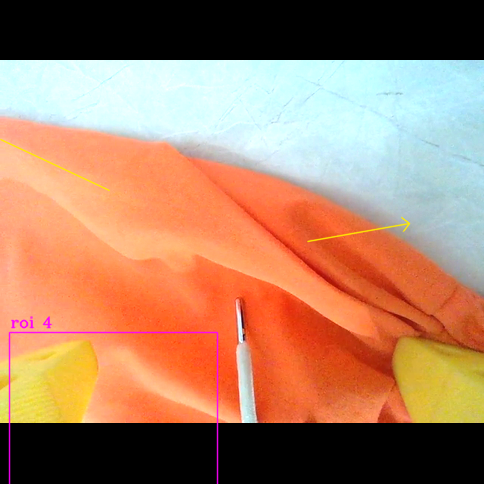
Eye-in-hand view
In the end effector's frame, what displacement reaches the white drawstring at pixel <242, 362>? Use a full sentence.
Getting the fingertips onto the white drawstring at pixel <242, 362> requires moving 0.000 m left, 0.013 m down and 0.008 m forward.

